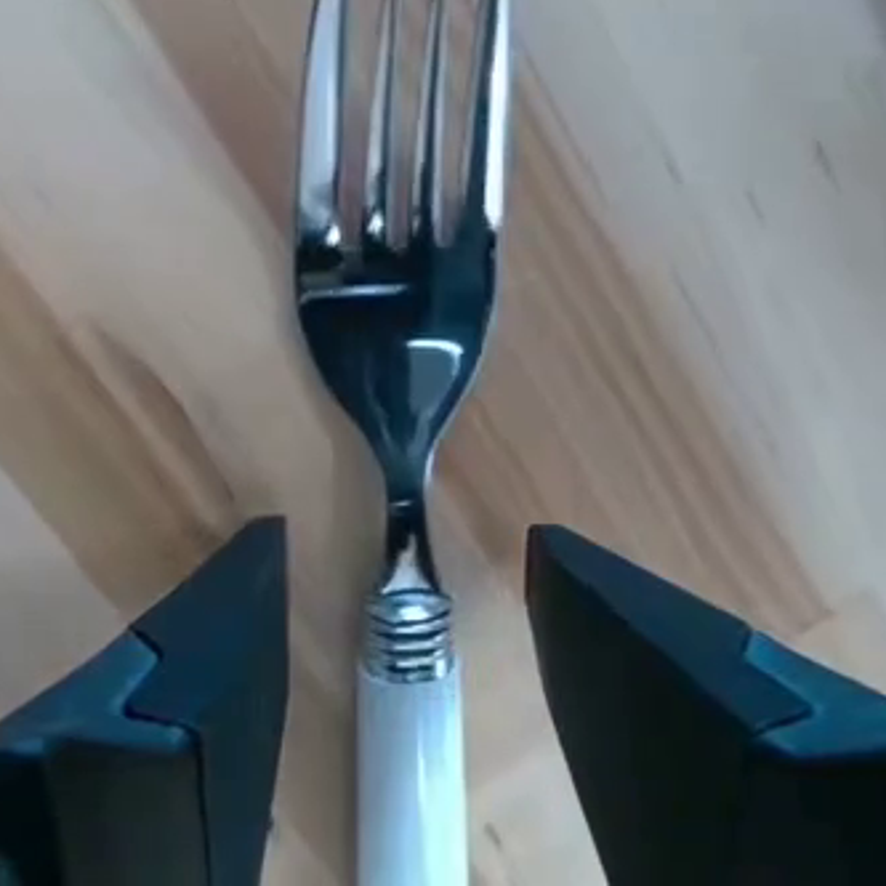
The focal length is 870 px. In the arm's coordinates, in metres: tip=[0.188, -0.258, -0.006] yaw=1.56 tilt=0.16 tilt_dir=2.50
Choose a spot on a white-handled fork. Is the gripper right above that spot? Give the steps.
White-handled fork: pixel (397, 328)
Spot straight below the gripper: (431, 552)
Gap right in the picture ~ -0.004 m
Gap up in the picture ~ 0.028 m
Picture right, in the arm's axes = (cos(yaw), sin(yaw)) = (cos(1.56), sin(1.56)) = (0.011, 1.000)
Picture up, in the arm's axes = (-sin(yaw), cos(yaw)) = (-1.000, 0.011)
Move = gap right * picture right + gap up * picture up = -0.004 * (0.011, 1.000) + 0.028 * (-1.000, 0.011) = (-0.028, -0.004) m
Goal = tip + move = (0.188, -0.258) + (-0.028, -0.004) = (0.160, -0.262) m
Distance to move = sqrt((-0.028)**2 + (-0.004)**2) = 0.028 m
Lined up (within 0.02 m)? 0.028 >= 0.02, so no
